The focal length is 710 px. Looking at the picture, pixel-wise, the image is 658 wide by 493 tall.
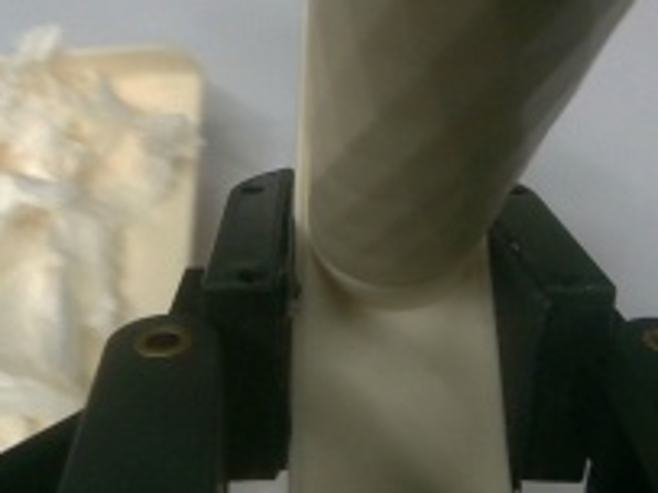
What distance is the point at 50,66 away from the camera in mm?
213

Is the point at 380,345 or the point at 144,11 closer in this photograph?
the point at 380,345

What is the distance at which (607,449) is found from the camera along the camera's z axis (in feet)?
0.242

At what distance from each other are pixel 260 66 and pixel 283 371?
0.215 m

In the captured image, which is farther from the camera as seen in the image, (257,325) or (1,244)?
(1,244)

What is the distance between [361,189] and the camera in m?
0.070

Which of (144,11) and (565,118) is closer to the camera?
(565,118)

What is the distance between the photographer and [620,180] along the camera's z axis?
249mm

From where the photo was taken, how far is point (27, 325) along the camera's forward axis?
0.181 metres

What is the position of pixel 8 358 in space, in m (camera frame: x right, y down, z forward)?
(-0.081, 0.028, 0.178)

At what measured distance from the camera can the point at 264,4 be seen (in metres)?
0.292

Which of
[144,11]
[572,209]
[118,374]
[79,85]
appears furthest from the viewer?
[144,11]

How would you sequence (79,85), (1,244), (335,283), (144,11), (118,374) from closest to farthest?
(118,374) → (335,283) → (1,244) → (79,85) → (144,11)

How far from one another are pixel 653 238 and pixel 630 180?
2.3 centimetres

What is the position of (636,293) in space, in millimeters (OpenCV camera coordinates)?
(99, 15, 231)

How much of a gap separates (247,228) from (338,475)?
0.105 feet

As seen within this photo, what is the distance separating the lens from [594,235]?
0.241 meters

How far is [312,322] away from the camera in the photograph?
0.286ft

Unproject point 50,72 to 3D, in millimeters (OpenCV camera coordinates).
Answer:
(-87, -54, 213)

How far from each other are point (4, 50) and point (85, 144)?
11.3cm

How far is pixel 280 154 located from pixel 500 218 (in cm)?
17.5

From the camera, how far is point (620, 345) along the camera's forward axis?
0.238 feet

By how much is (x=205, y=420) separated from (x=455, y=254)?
3.4cm
